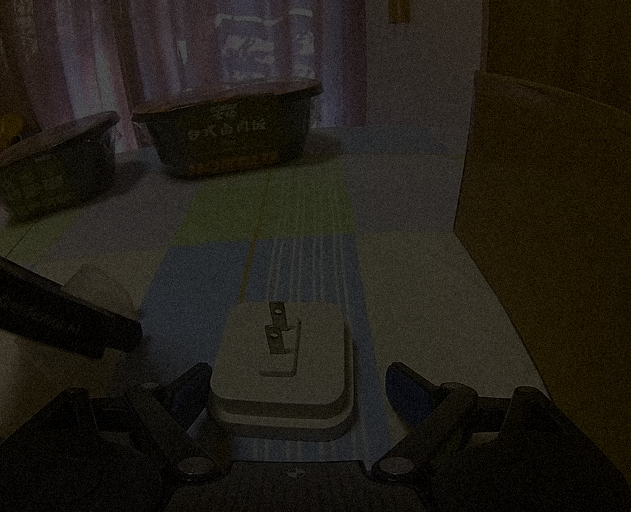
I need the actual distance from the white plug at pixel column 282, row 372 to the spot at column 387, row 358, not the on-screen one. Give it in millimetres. 70 mm.
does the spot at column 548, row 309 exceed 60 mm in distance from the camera Yes.
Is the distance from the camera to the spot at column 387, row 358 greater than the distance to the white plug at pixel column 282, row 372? Yes.
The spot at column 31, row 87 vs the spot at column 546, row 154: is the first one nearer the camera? No.
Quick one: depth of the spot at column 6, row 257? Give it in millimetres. 258 mm.
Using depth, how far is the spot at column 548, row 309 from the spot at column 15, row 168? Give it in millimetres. 484 mm.
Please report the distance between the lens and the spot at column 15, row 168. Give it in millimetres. 264 mm.
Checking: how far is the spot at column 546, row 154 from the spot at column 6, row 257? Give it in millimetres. 462 mm.
